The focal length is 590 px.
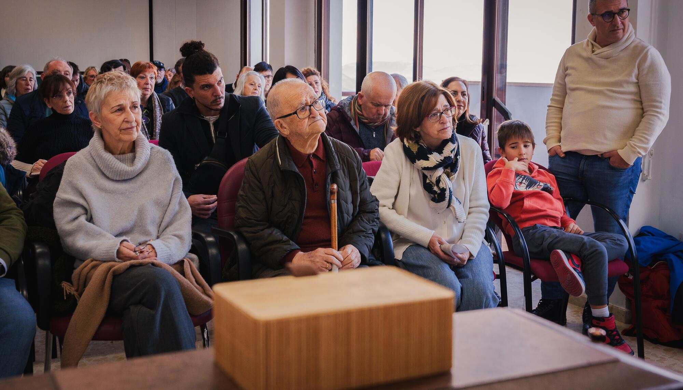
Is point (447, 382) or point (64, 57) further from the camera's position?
point (64, 57)

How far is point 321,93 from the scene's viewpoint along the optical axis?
4.62m

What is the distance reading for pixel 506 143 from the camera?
10.0ft

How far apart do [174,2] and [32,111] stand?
27.7 ft

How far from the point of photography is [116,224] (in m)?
2.10

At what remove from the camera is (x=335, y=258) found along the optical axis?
2088 mm

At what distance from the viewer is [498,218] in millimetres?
2834

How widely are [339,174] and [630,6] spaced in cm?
194

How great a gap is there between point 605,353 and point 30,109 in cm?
438

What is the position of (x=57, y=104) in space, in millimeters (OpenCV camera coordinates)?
(-1698, -544, 3545)

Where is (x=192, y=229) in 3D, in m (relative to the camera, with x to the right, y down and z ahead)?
(-0.59, 0.14, 2.35)

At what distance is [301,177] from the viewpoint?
2.21 metres

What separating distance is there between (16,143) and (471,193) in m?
3.01

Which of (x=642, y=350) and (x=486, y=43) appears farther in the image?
(x=486, y=43)

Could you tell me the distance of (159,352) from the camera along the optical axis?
1835mm

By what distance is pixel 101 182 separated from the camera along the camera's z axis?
6.91 feet

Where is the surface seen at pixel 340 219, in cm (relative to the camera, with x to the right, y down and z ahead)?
(0, 9, 230)

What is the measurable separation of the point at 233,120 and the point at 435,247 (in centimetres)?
122

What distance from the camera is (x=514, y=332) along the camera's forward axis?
3.23 ft

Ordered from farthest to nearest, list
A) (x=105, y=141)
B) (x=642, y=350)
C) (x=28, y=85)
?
(x=28, y=85) > (x=642, y=350) > (x=105, y=141)

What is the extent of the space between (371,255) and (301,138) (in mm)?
537

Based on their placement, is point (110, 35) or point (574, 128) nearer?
point (574, 128)

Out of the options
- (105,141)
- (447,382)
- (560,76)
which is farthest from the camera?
(560,76)
